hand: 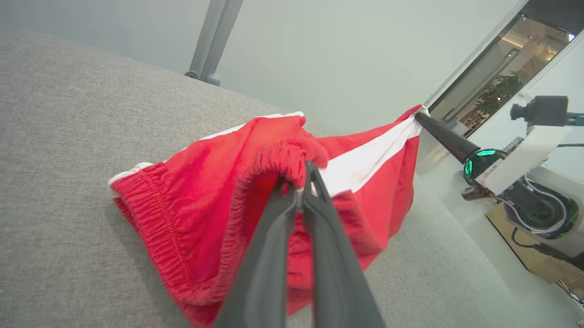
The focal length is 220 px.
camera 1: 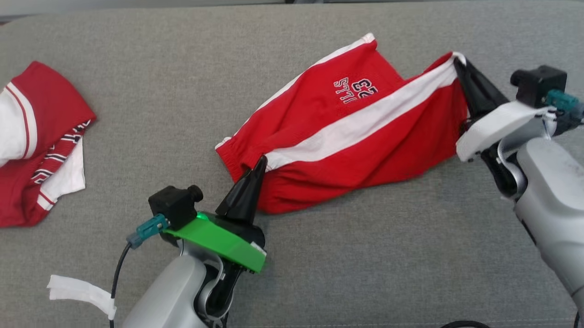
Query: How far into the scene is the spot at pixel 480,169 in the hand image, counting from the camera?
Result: approx. 23 centimeters
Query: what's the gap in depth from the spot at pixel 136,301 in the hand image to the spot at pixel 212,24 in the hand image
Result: approx. 44 centimeters
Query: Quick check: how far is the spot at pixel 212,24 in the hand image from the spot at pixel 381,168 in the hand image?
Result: approx. 57 centimeters
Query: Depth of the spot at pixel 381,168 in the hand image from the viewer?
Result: approx. 24 centimeters
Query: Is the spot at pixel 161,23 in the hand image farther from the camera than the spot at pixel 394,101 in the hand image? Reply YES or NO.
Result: NO
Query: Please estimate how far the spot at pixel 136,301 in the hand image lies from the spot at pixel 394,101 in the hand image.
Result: approx. 111 centimeters
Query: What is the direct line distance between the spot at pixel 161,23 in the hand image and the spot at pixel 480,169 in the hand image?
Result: approx. 68 centimeters
